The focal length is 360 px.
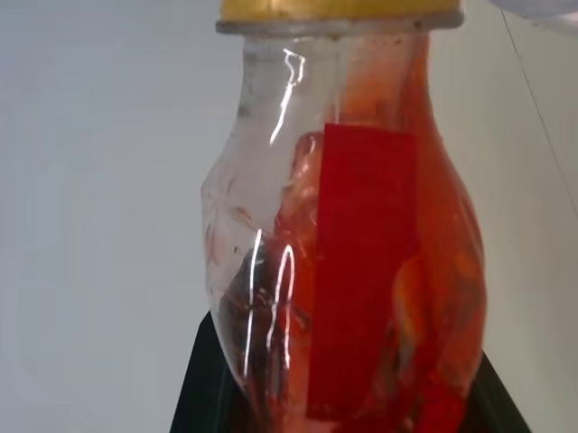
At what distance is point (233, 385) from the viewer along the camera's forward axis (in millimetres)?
59

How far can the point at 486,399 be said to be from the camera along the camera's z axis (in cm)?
6.4

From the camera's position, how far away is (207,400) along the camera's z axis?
0.195 ft

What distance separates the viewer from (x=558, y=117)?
241 millimetres

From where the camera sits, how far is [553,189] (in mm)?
250
